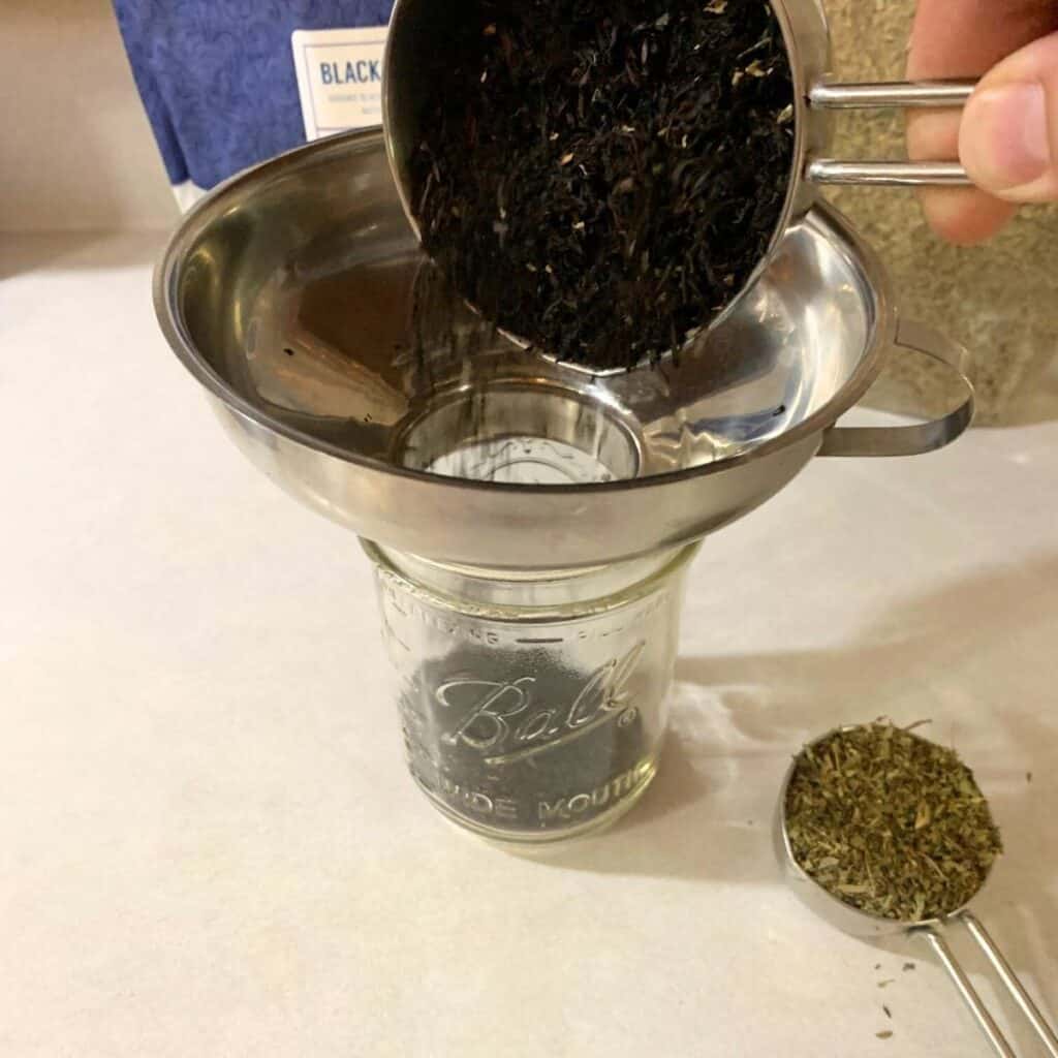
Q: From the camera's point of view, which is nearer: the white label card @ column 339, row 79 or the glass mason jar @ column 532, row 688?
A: the glass mason jar
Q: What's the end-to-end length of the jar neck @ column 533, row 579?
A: approx. 8 centimeters
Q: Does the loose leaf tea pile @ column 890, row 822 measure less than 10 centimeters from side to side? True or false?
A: true
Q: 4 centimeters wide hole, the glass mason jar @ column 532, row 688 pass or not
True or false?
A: false
